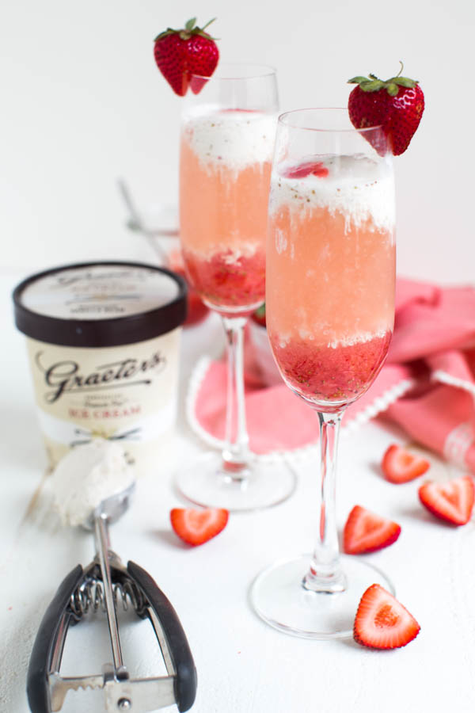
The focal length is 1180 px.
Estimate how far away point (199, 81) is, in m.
0.590
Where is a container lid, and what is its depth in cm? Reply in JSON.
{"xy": [100, 303], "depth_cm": 64.6}
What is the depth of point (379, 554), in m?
0.588
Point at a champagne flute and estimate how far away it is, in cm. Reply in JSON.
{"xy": [327, 330], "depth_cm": 50.5}
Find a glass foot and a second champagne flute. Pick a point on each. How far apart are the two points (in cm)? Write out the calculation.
Glass foot: pixel (313, 605), depth ~ 55.3 cm
Second champagne flute: pixel (231, 257), depth ~ 60.4 cm
Offset in the image plane ~ 17.1 cm
Depth offset = 60.4 - 55.3 = 5.1 cm
Total distance = sqrt(offset in the image plane**2 + depth offset**2) = sqrt(17.1**2 + 5.1**2) = 17.8 cm
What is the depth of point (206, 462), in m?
0.683
